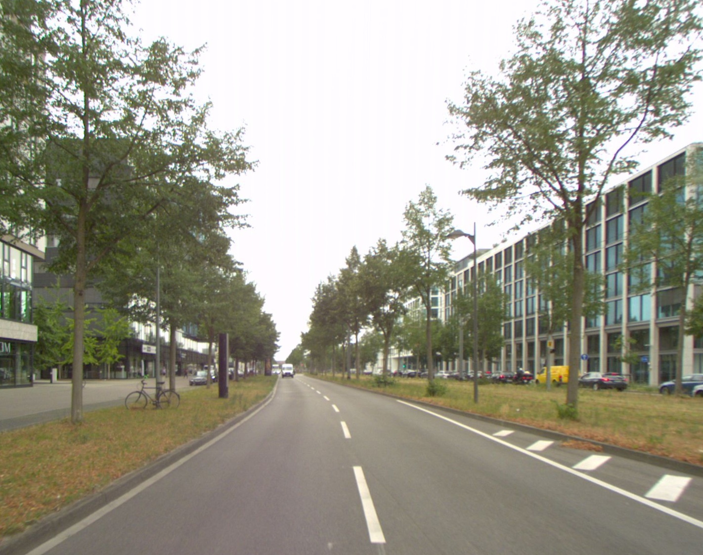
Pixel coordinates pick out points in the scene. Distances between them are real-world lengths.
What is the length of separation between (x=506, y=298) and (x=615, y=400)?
2023 cm

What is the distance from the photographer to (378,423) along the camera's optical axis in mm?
12475

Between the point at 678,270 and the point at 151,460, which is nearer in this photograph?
the point at 151,460

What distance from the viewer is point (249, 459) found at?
7.59 m

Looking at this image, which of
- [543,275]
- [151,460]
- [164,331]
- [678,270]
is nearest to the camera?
[151,460]

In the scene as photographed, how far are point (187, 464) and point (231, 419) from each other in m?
5.19

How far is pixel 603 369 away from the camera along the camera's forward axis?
63491 millimetres

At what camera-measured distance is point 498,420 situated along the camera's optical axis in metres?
12.0

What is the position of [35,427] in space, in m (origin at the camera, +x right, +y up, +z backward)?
(-8.12, -3.71, -9.86)

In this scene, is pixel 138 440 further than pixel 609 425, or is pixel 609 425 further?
pixel 609 425

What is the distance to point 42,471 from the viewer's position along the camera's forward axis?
18.3 feet

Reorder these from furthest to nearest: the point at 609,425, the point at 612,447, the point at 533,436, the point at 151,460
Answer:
the point at 609,425
the point at 533,436
the point at 612,447
the point at 151,460

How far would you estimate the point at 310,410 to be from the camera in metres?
16.2

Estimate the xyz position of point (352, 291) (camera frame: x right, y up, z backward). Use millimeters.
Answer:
(-208, -1119, -32737)

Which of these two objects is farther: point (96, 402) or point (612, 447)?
point (96, 402)

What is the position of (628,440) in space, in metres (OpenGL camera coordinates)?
(5.06, -3.09, -9.00)

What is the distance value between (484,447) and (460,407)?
6.27 m

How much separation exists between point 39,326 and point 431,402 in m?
29.9

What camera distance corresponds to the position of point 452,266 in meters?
20.8

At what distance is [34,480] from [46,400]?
17.9 metres

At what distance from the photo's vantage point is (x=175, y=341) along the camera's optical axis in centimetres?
1934

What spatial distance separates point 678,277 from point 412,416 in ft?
52.1

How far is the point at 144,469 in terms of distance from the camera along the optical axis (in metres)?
5.95
